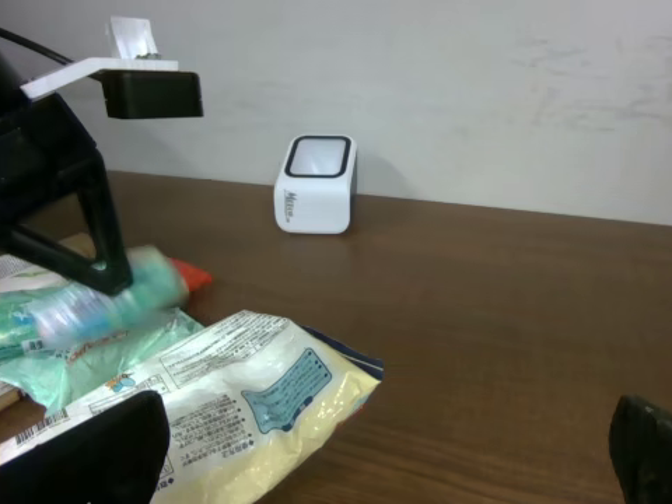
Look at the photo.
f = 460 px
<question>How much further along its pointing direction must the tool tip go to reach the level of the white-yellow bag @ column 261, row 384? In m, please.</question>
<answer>0.161m</answer>
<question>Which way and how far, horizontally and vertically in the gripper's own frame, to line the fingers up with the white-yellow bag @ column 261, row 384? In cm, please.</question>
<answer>8.3cm left, then 13.1cm down</answer>
